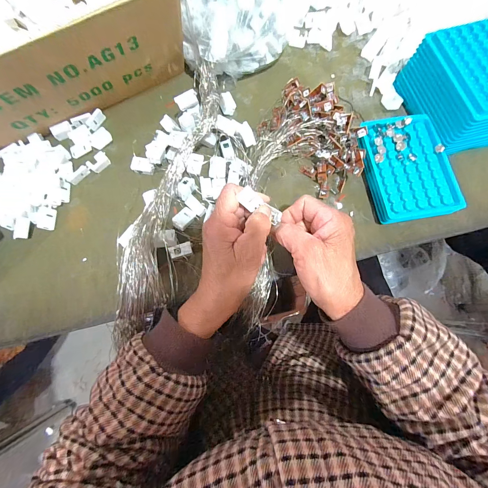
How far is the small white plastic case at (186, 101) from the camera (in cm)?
32.5
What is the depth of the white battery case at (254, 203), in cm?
26.6
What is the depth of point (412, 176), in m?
0.32
